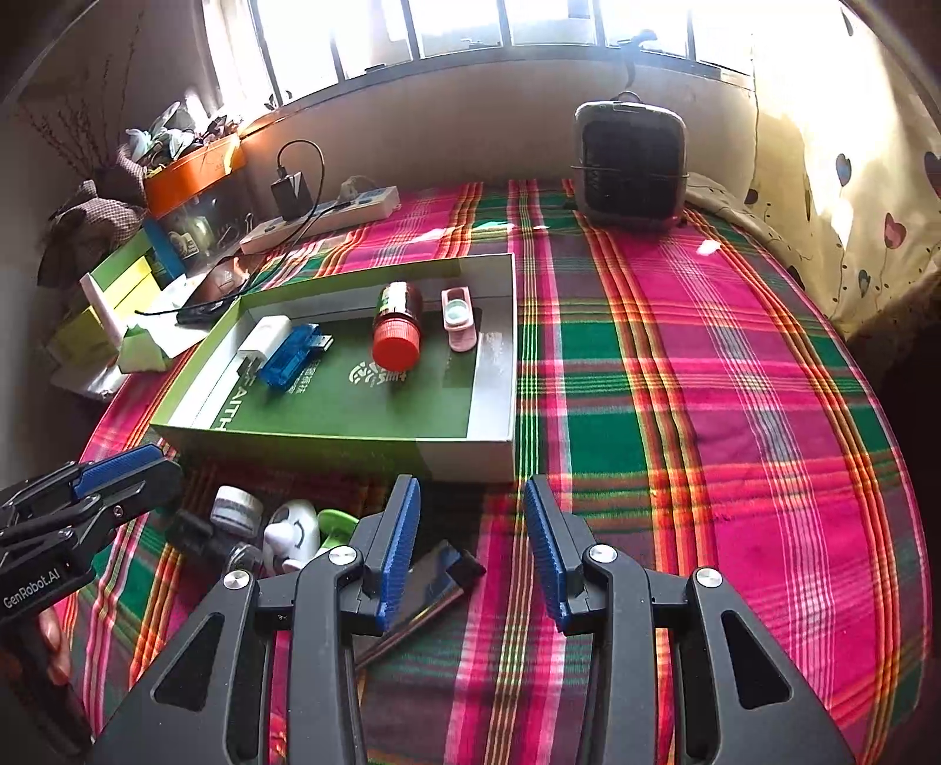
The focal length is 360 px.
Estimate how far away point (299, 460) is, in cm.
16.7
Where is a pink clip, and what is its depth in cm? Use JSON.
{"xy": [456, 301], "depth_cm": 21.8}
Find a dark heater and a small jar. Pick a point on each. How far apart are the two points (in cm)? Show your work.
Dark heater: at (632, 147), depth ≈ 25.4 cm
Small jar: at (397, 325), depth ≈ 20.1 cm
Gap in the image plane ≈ 27.3 cm
Depth gap = 25.4 - 20.1 = 5.3 cm
Total distance = √(gap in the image plane² + depth gap²) = √(27.3² + 5.3²) = 27.8 cm
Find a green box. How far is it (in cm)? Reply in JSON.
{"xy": [210, 410], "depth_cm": 22.5}
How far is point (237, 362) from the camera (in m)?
0.259
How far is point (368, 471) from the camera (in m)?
0.165
